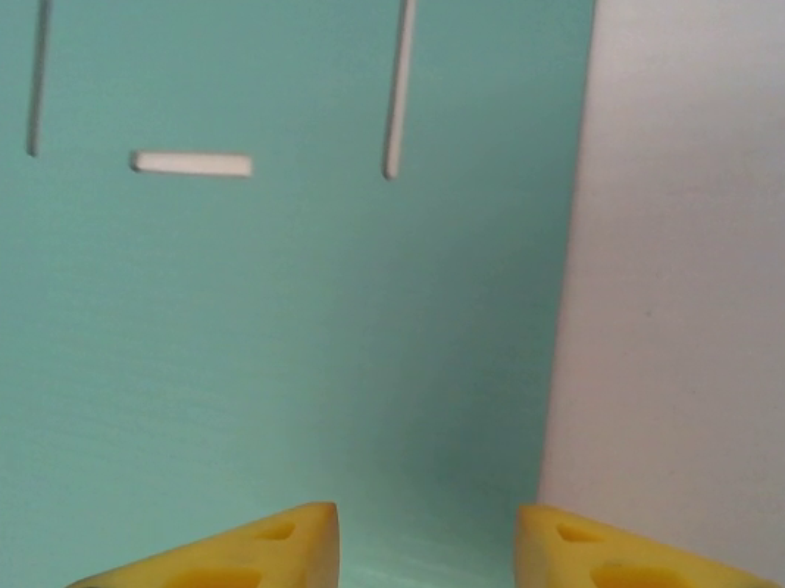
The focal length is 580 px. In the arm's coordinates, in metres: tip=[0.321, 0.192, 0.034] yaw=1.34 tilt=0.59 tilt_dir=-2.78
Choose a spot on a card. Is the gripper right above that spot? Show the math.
Card: at (250, 325)
Spot straight below the gripper: (470, 491)
Gap right in the image: about -0.051 m
Gap up in the image: about 0.033 m
Image right, in the arm's axes = (cos(yaw), sin(yaw)) = (cos(1.34), sin(1.34)) = (0.229, 0.973)
Image up, in the arm's axes = (-sin(yaw), cos(yaw)) = (-0.973, 0.229)
Move = gap right * image right + gap up * image up = -0.051 * (0.229, 0.973) + 0.033 * (-0.973, 0.229) = (-0.044, -0.042) m
Target = tip + move = (0.321, 0.192) + (-0.044, -0.042) = (0.277, 0.150) m
Distance to move = sqrt((-0.044)^2 + (-0.042)^2) = 0.061 m
Lined up (within 0.02 m)? 0.061 >= 0.02, so no
